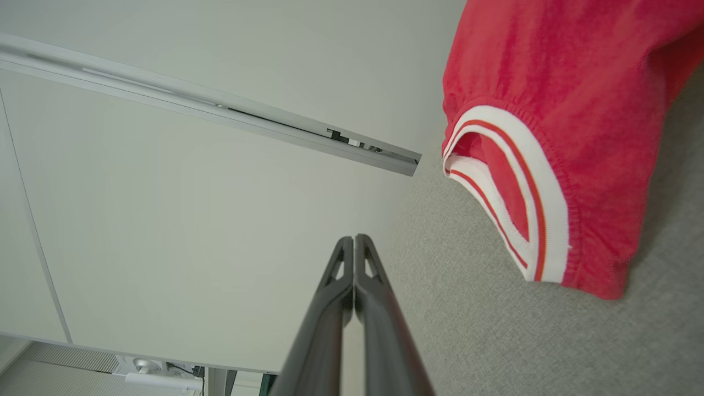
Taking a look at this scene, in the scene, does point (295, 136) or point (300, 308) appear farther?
point (300, 308)

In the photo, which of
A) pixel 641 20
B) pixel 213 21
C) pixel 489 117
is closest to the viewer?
pixel 641 20

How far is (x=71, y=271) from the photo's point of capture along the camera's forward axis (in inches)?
30.99

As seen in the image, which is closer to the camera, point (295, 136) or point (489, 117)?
point (489, 117)

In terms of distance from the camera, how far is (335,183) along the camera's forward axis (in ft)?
2.376

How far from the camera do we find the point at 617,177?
0.114 metres

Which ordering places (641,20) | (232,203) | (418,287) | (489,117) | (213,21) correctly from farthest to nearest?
1. (232,203)
2. (213,21)
3. (418,287)
4. (489,117)
5. (641,20)

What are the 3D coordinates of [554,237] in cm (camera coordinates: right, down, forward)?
(10.5, 0.9, 13.9)

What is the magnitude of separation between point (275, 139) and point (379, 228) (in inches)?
14.48

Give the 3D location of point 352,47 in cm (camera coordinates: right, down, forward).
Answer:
(0.3, -37.6, 58.1)

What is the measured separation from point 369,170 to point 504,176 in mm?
560

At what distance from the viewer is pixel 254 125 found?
651mm

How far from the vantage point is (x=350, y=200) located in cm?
74.5

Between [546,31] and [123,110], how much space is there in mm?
813

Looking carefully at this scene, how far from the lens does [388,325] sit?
0.215 ft

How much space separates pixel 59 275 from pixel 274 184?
0.740 meters

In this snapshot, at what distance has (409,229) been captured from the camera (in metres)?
0.358

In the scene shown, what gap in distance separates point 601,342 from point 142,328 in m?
1.172

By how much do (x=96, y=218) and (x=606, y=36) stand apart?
101.9 cm

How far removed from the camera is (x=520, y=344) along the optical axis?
0.523ft

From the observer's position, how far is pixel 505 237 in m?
0.177

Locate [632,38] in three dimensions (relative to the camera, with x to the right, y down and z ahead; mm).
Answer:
(117, -75, 104)

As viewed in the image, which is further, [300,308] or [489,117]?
[300,308]
